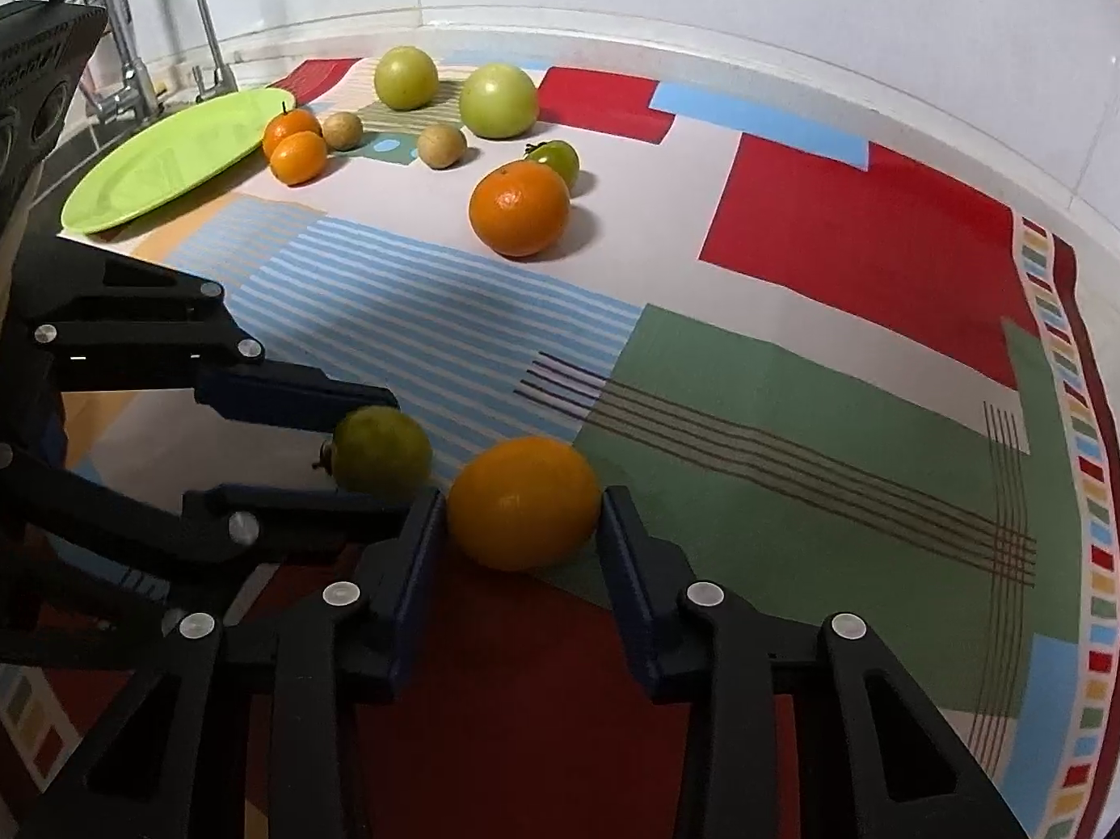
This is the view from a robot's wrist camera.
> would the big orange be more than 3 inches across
No
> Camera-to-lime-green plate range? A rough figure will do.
13 inches
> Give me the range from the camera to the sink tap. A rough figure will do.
19 inches
